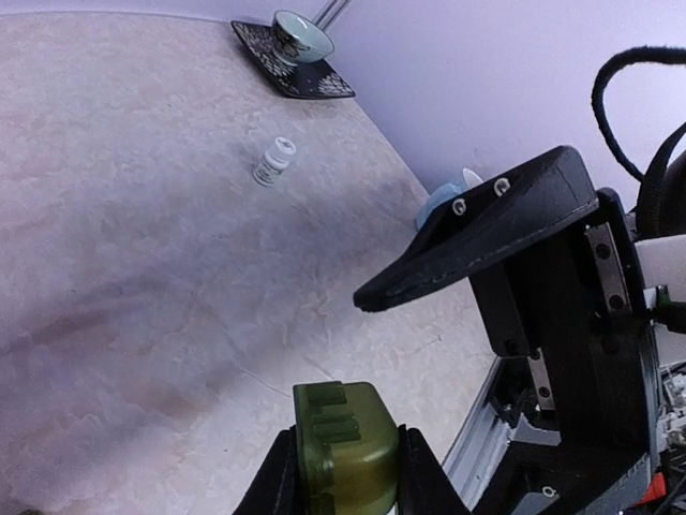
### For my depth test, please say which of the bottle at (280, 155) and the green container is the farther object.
the bottle

